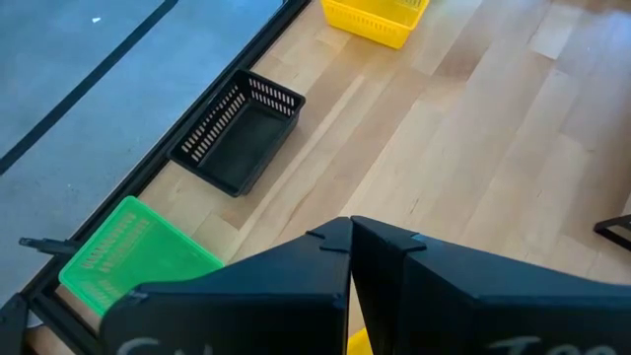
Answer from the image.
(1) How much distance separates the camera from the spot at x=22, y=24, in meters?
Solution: Somewhere near 1.751 m.
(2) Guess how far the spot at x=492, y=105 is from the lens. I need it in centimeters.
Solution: About 46.2 cm from the camera.
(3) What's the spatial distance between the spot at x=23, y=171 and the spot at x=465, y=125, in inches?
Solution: About 71.0 in.
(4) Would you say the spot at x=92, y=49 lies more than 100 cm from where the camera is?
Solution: yes
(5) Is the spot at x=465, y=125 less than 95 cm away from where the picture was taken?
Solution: yes
